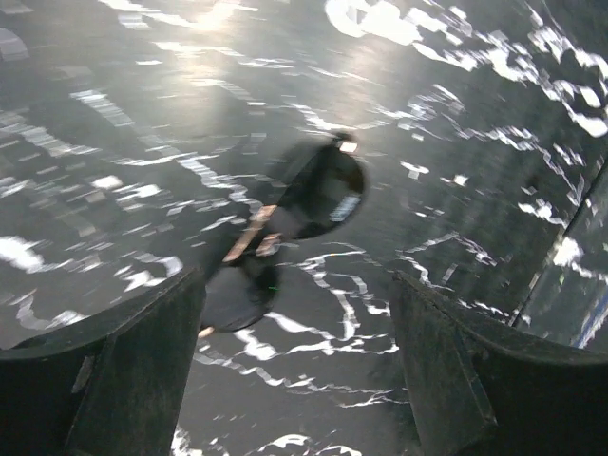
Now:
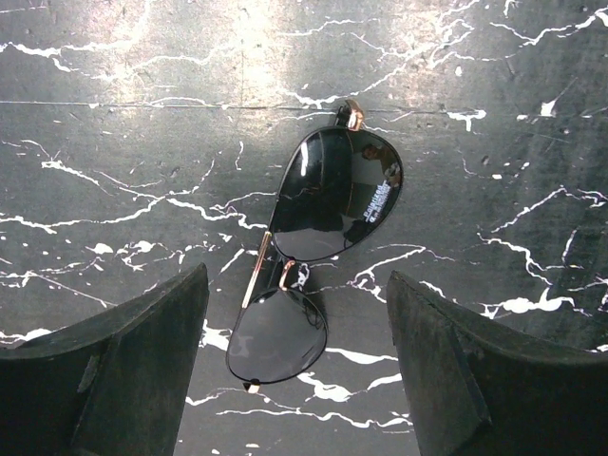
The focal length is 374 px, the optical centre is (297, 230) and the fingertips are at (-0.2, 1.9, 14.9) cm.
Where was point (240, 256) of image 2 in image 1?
[225, 222]
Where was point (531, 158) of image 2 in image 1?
[444, 209]
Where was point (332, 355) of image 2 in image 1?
[269, 320]
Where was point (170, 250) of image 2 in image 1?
[167, 200]
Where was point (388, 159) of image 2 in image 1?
[355, 181]
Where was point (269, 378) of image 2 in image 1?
[217, 327]
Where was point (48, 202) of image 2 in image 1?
[70, 129]
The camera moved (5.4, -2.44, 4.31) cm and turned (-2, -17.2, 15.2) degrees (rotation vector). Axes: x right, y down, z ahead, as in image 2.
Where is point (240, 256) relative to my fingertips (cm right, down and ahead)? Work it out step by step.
Same point in image 1: (225, 222)
Lens distortion: small
Without the rotation = (225, 222) rotated by (2, 17.2, -15.2) degrees = (336, 213)
Parallax in x = 336 − 240 = 96 px
Pixels from centre = 336 − 297 = 39 px
Depth = (focal length × move right − pixels from centre × move ahead) / parallax = (374 × 5.4 − 39 × 4.31) / 96 = (2019.6 − 168.09) / 96 = 1851.51 / 96 = 19.3 cm
Right of the camera = (x − centre x) × depth / focal length = (240 − 297) × 19.3 / 374 = -2.9 cm
Down from the camera = (y − centre y) × depth / focal length = (256 − 230) × 19.3 / 374 = 1.3 cm
From the fingertips = (right, down, depth) − fingertips = (-2.9, 1.3, 19.3) − (-0.2, 1.9, 14.9) = (-2.7, -0.6, 4.4) cm
Between the fingers? no
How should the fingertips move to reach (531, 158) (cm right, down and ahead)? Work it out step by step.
Same point in image 1: (444, 209)
Lens distortion: small
Without the rotation = (444, 209) rotated by (2, 17.2, -15.2) degrees = (580, 129)
Parallax in x = 580 − 531 = 49 px
Pixels from centre = 580 − 297 = 283 px
Depth = (focal length × move right − pixels from centre × move ahead) / parallax = (374 × 5.4 − 283 × 4.31) / 49 = (2019.6 − 1219.73) / 49 = 799.87 / 49 = 16.3 cm
Right of the camera ≈ 10.4 cm
Down from the camera ≈ -3.2 cm
From the fingertips = (right, down, depth) − fingertips = (10.4, -3.2, 16.3) − (-0.2, 1.9, 14.9) = (10.6, -5.1, 1.4) cm
Between the fingers? no
